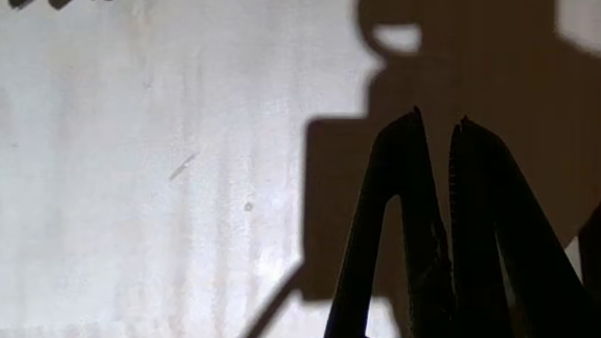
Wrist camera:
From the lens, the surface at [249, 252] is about 25.4 cm away.
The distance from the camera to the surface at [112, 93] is 25.5 cm.
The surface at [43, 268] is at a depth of 26.6 cm.
